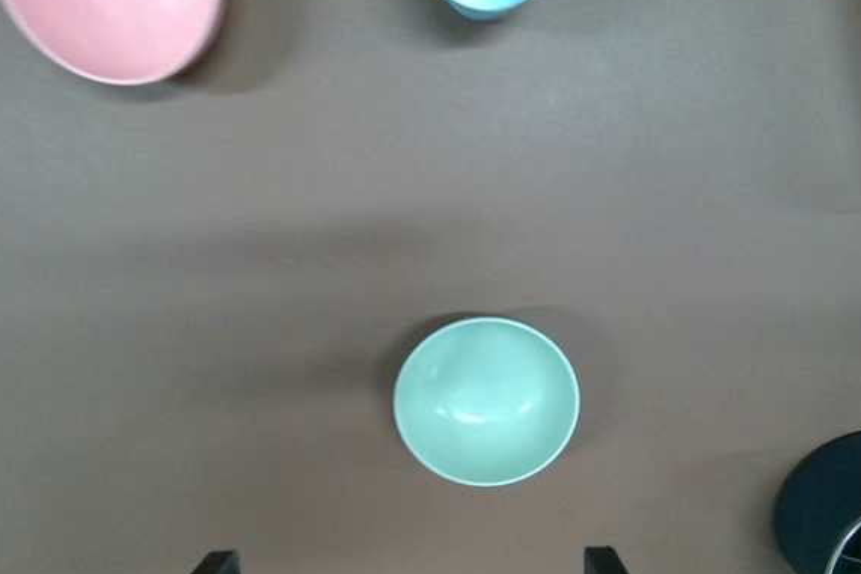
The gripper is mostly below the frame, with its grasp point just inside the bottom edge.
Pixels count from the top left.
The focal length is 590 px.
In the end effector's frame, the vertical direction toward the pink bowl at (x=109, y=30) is up.
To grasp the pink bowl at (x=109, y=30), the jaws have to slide left.
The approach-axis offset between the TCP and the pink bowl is 25.0 cm.
